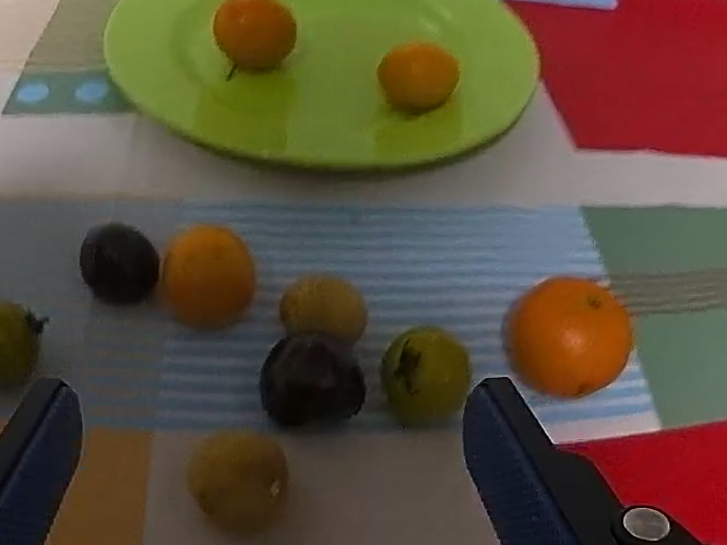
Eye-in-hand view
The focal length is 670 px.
**If you average the pixel positions of the smooth orange at x=568, y=332 and the green fruit at x=428, y=377, is the result to the right or left of the green fruit at x=428, y=377?**
Right.

**Putting the smooth orange at x=568, y=332 and the green fruit at x=428, y=377 in a lunchbox without changing their sideways order in the image, on which side does the smooth orange at x=568, y=332 end up: left or right?**
Right.

